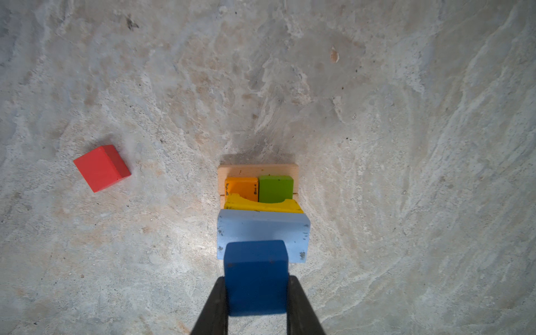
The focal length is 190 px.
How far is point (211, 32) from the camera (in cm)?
16.1
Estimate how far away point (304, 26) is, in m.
0.163
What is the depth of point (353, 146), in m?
0.188
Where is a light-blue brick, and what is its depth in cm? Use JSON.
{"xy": [262, 229], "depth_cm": 11.9}
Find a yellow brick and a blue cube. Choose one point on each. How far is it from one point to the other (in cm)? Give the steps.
Yellow brick: at (262, 205), depth ~ 13.9 cm
Blue cube: at (257, 275), depth ~ 8.6 cm
Offset in the image plane ~ 2.3 cm
Depth offset = 13.9 - 8.6 = 5.3 cm
Distance = sqrt(offset in the image plane**2 + depth offset**2) = sqrt(2.3**2 + 5.3**2) = 5.8 cm
